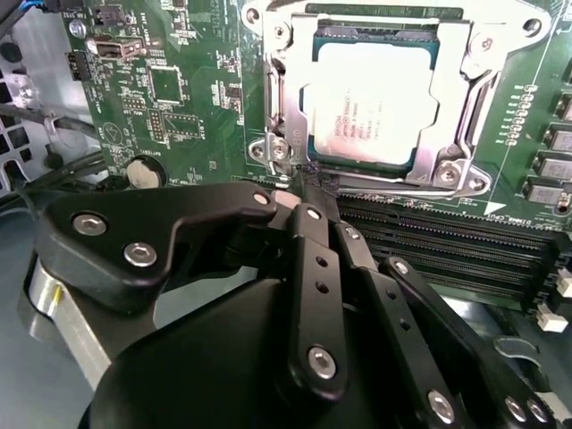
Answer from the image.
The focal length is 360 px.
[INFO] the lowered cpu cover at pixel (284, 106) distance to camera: 14.3 centimetres
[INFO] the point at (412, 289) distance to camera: 10.8 centimetres
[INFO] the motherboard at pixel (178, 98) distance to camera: 16.5 centimetres
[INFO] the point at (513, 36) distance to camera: 11.1 centimetres
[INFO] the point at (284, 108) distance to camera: 14.4 centimetres
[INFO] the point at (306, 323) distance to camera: 6.9 centimetres
